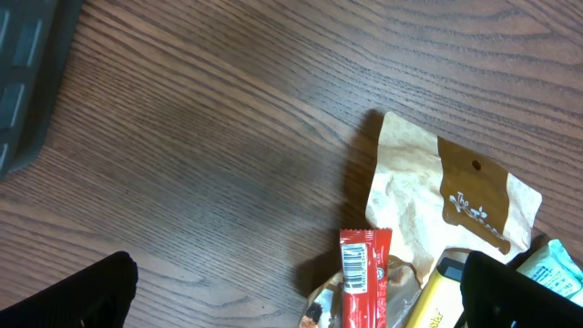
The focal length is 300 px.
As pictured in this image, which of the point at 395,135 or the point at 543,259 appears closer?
the point at 395,135

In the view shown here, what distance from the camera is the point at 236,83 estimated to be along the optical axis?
0.207 m

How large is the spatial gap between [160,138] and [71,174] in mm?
74

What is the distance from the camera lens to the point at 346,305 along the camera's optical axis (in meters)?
0.193

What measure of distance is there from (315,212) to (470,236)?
0.345 ft

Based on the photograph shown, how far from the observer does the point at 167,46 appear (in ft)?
0.658

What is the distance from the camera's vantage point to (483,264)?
3.19 inches

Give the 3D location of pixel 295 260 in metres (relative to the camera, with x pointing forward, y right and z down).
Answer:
(0.239, 0.002, 0.077)

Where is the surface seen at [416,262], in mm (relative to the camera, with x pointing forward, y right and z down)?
(190, 80, 63)

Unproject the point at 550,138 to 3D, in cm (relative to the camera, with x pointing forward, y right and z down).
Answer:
(22.2, 19.6, -2.0)

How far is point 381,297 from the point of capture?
194 millimetres

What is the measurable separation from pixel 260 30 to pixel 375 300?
0.642 ft

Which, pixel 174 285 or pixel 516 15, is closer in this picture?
pixel 516 15

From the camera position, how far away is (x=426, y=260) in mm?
188

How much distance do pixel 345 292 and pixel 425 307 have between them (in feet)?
0.182

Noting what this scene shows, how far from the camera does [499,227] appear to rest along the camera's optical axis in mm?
201

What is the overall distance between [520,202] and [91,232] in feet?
1.087

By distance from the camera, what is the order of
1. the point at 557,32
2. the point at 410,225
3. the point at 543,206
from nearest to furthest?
the point at 410,225 < the point at 557,32 < the point at 543,206

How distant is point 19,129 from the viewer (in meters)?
0.172

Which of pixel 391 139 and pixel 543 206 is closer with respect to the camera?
pixel 391 139

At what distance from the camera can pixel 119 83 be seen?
0.673 feet

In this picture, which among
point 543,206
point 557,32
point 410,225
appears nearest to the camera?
point 410,225

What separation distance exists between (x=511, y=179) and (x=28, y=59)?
1.048 ft
